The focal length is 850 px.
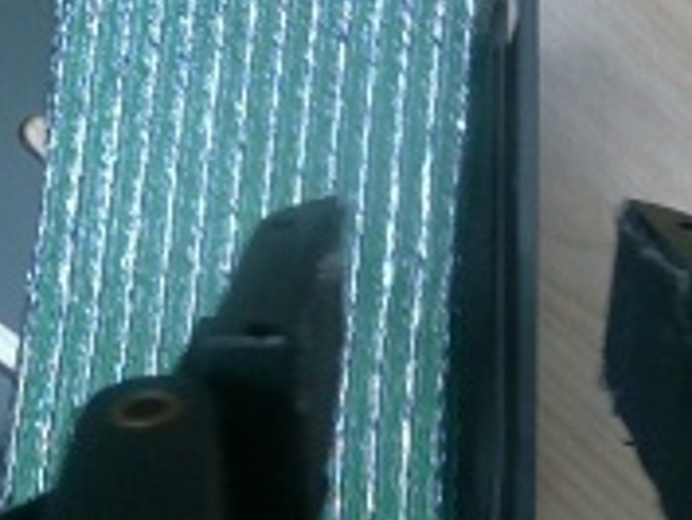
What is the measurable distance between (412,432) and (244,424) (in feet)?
0.23

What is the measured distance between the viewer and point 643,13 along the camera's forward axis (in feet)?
0.59

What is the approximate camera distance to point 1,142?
7.35 inches

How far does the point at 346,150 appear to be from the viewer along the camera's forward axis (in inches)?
5.66

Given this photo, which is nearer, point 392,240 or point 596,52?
point 392,240

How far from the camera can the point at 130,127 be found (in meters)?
0.15

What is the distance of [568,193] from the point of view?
17.8 centimetres

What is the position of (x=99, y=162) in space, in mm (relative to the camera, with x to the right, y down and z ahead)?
(-42, -17, 147)

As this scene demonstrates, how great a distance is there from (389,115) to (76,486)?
0.308ft

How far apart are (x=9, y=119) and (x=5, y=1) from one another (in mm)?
27

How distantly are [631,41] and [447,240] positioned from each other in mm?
73

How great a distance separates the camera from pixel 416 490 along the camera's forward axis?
0.470 feet

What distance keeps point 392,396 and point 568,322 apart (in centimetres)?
5.3

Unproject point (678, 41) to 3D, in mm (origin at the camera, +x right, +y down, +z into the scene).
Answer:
(72, -47, 178)

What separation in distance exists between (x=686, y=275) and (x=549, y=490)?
10.0 cm

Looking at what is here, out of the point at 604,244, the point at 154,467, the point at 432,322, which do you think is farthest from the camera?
the point at 604,244

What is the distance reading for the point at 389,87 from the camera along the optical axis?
143 mm

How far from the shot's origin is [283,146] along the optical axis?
14.5cm

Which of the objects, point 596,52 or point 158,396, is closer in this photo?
point 158,396

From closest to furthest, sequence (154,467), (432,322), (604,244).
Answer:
(154,467) < (432,322) < (604,244)

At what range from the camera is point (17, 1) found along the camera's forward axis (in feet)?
0.62

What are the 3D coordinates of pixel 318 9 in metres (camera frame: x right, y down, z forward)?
(-0.005, -0.043, 0.145)
